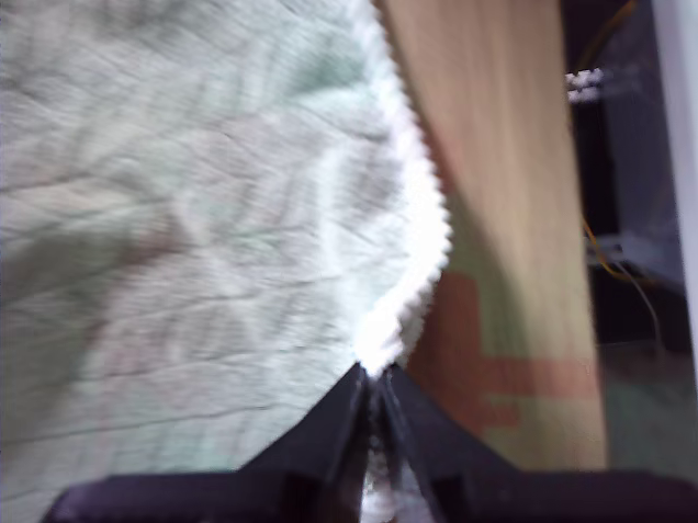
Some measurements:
**What's farther from the viewpoint: the surface at [501, 19] or the surface at [192, 448]?**
the surface at [192, 448]

**does the surface at [555, 462] sit further than 4.9 inches away from the lens**
yes

**Tell me how far into the scene the surface at [407, 35] sits, measured from the camera.**
6.5 inches

**At what distance from the camera does the surface at [90, 258] appear?**
7.2 inches

